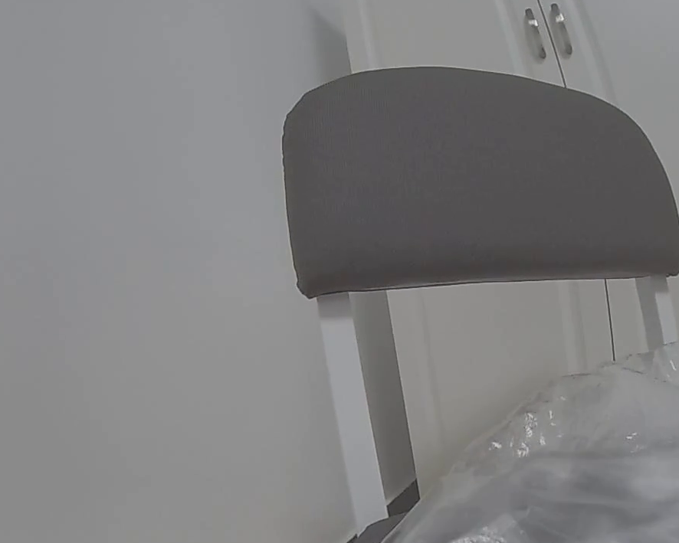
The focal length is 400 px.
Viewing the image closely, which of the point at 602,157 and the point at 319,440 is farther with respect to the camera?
the point at 319,440

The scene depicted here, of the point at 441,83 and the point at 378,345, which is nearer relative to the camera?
the point at 441,83

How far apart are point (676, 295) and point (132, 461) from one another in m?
0.86

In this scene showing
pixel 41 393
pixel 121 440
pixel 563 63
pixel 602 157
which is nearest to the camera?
pixel 602 157

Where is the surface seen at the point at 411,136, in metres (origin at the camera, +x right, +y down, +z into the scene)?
(0.053, -0.108, 0.316)

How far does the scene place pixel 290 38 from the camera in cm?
113.9

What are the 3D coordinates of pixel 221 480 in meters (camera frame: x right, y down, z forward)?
(-0.219, 0.351, 0.625)

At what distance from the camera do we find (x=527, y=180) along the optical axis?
31.6 centimetres

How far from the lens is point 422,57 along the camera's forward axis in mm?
757

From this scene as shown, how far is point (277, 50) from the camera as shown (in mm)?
1072

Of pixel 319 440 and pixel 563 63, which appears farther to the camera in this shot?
pixel 319 440

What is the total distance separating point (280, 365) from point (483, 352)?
16.32 inches

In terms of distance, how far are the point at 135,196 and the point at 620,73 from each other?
2.647 feet

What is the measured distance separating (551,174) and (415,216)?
136mm

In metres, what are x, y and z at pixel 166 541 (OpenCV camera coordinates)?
(-0.287, 0.394, 0.504)

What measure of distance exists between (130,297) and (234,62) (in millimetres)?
612

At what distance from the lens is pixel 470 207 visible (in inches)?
11.89

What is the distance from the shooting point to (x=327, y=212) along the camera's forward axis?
11.44 inches

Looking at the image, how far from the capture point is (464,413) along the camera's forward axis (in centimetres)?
66.8

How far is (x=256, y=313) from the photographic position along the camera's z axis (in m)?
0.81

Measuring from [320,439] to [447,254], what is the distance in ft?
2.28

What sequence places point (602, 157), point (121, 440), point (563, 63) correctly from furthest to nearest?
1. point (563, 63)
2. point (121, 440)
3. point (602, 157)

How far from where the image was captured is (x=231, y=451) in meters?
0.66
